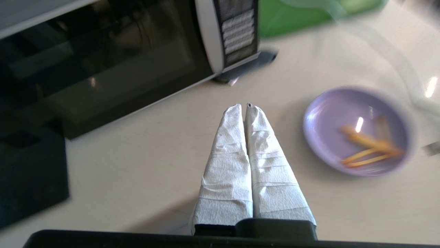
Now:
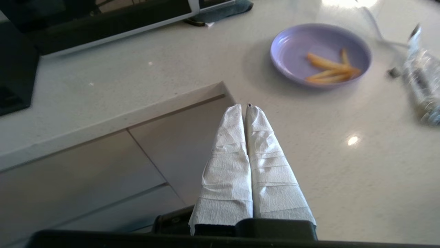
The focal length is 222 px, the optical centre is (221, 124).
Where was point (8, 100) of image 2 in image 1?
[45, 189]
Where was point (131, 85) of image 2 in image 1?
[165, 169]
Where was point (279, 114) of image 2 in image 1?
[320, 207]
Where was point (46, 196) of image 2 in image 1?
out of view
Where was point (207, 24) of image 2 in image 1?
[231, 80]
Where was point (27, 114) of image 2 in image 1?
[67, 208]
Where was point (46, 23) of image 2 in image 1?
[71, 115]
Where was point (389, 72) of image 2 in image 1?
[430, 148]
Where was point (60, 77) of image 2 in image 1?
[90, 158]
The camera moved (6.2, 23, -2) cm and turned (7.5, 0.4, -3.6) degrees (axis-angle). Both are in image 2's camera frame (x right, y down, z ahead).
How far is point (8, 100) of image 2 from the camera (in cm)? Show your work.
Match in image 1: (45, 189)
Lens distortion: small
Without the rotation = (45, 189) rotated by (-7.5, -0.4, 3.6) degrees = (29, 210)
Shift in y = 210 - 100 = 110 px
Pixels from centre = 210 - 124 = 86 px
Depth = (focal length · move down - pixels from centre · move ahead) / shift = (222 · 23 - 86 · (-2)) / 110 = (5106 - (-172)) / 110 = 5278 / 110 = 48.0 cm
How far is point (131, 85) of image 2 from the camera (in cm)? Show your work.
Match in image 1: (165, 169)
Lens distortion: small
Without the rotation = (165, 169) rotated by (-7.5, -0.4, 3.6) degrees = (158, 196)
Shift in y = 196 - 85 = 111 px
Pixels from centre = 196 - 124 = 72 px
Depth = (focal length · move down - pixels from centre · move ahead) / shift = (222 · 23 - 72 · (-2)) / 111 = (5106 - (-144)) / 111 = 5250 / 111 = 47.3 cm
